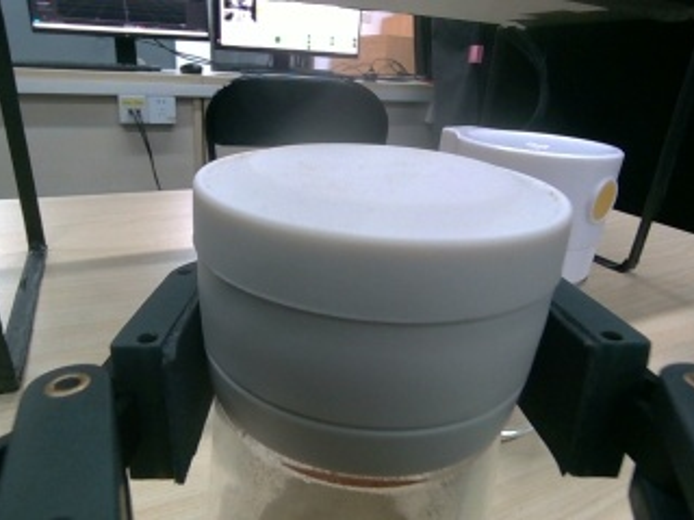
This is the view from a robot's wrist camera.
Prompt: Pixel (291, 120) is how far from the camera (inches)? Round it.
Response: 42

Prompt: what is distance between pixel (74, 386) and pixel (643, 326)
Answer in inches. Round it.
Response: 14

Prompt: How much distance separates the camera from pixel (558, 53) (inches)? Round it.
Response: 59

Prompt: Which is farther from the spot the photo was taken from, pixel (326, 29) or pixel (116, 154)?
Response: pixel (326, 29)

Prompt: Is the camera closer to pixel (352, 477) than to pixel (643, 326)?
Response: yes

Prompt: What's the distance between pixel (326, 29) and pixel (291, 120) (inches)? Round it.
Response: 39

